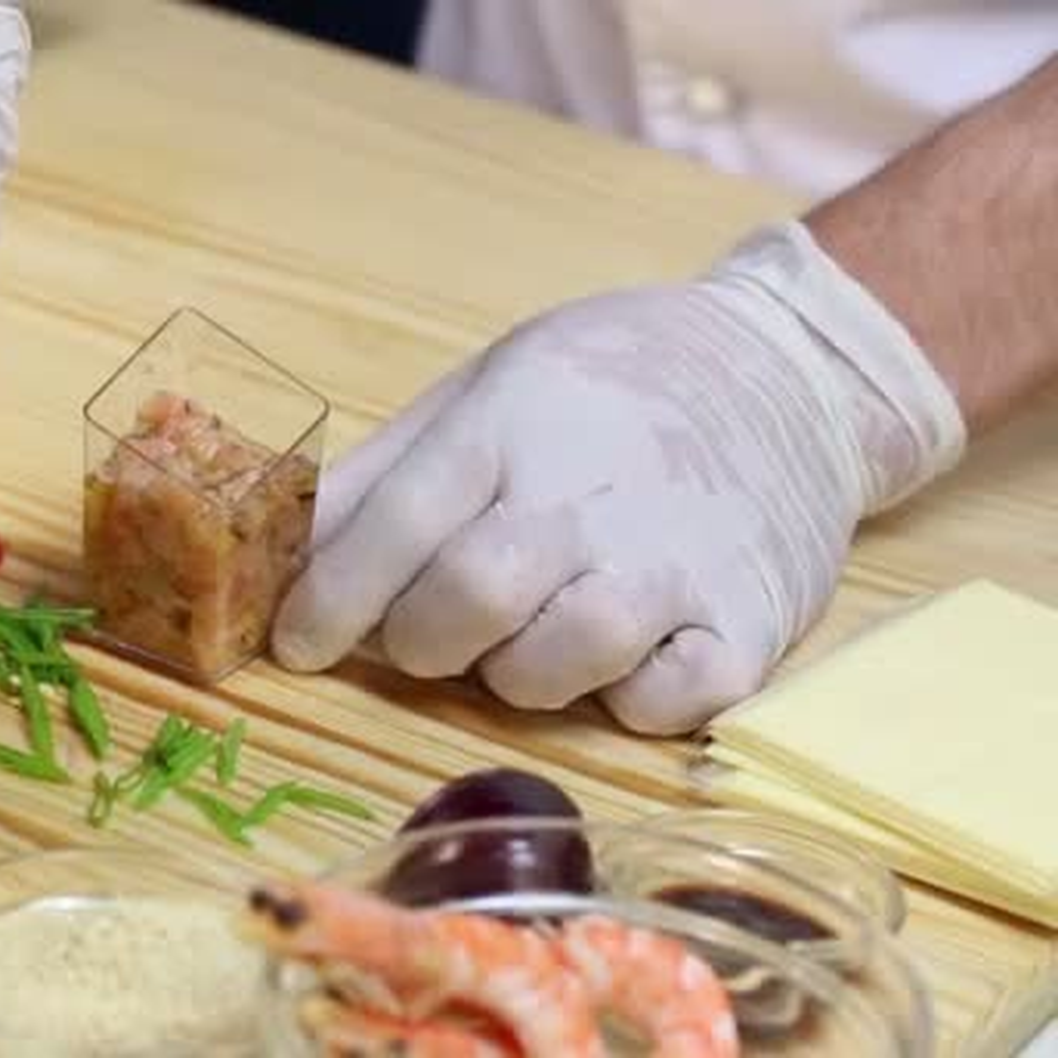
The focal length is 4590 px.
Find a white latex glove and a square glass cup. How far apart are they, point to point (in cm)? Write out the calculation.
White latex glove: at (629, 490), depth ~ 100.5 cm
Square glass cup: at (196, 496), depth ~ 98.3 cm
Difference in the image plane ~ 9.5 cm
Depth difference = 100.5 - 98.3 = 2.2 cm
Straight-line distance = sqrt(difference in the image plane**2 + depth difference**2) = sqrt(9.5**2 + 2.2**2) = 9.8 cm
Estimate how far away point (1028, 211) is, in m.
1.124
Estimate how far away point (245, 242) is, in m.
1.200
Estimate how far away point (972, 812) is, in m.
0.950
